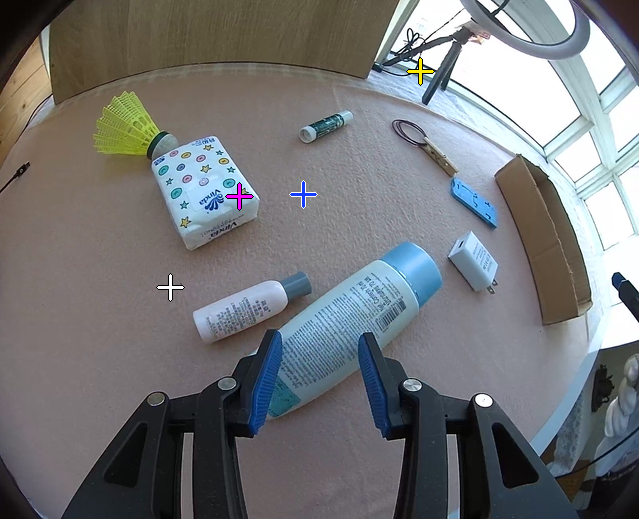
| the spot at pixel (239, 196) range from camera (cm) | 14.0 |
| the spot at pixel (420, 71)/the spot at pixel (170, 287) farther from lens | spot at pixel (420, 71) |
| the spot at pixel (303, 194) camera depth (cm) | 18.6 |
